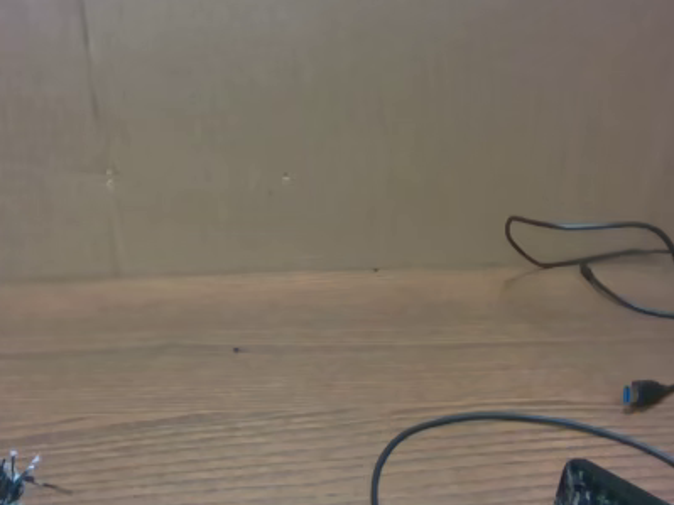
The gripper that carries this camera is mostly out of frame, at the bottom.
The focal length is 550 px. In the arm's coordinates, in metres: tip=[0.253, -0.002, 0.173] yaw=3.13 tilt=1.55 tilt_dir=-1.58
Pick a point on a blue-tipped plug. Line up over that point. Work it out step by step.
Blue-tipped plug: pixel (642, 394)
Where the gripper would land: below the image
Gap right in the image ≈ 0.254 m
Gap up in the image ≈ 0.260 m
Image right, in the arm's axes = (cos(yaw), sin(yaw)) = (cos(3.13), sin(3.13)) = (-1.000, 0.012)
Image up, in the arm's axes = (-sin(yaw), cos(yaw)) = (-0.012, -1.000)
Move = gap right × image right + gap up × image up = 0.254 × (-1.000, 0.012) + 0.260 × (-0.012, -1.000) = (-0.257, -0.257) m
Target = tip + move = (0.253, -0.002) + (-0.257, -0.257) = (-0.004, -0.259) m
Length of the move = √((-0.257)² + (-0.257)²) = 0.363 m
Lined up before moving (within 0.02 m)? 0.363 ≥ 0.02, so no
